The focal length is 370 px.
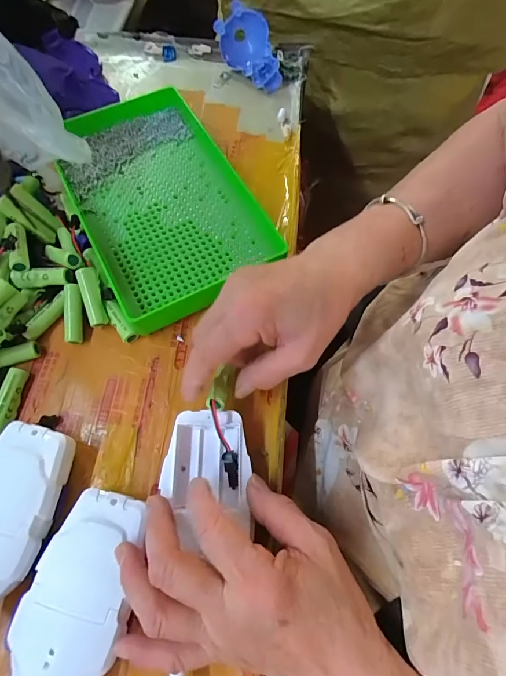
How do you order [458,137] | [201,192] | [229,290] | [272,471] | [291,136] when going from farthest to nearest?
[291,136] → [201,192] → [458,137] → [272,471] → [229,290]

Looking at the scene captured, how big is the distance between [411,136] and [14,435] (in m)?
0.622

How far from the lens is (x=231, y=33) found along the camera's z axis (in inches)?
17.62

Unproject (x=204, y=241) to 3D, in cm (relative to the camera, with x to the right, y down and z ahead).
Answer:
(-4.6, -9.1, 34.7)

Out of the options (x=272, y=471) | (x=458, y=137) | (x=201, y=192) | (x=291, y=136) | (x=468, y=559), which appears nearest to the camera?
(x=468, y=559)

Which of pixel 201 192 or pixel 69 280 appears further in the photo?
pixel 201 192

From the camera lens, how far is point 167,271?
33.4cm

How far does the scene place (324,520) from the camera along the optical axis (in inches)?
11.21

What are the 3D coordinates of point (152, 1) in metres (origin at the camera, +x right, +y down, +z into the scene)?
(-0.276, -0.925, 1.013)

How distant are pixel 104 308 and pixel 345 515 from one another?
252 millimetres

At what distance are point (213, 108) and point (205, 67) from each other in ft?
0.283

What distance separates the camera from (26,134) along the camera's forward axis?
0.302 m

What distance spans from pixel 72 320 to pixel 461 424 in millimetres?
290

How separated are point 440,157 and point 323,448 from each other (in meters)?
0.258

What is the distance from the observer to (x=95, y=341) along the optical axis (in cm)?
31.6

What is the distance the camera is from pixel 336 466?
28.8cm

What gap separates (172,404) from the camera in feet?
0.976

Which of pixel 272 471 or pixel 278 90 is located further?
pixel 278 90

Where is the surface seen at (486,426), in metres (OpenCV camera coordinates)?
(0.108, 0.041, 0.170)

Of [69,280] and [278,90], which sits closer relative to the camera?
[69,280]

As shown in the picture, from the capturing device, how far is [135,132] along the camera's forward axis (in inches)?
15.38

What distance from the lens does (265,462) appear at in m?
0.277

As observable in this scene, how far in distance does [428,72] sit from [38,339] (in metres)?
0.574
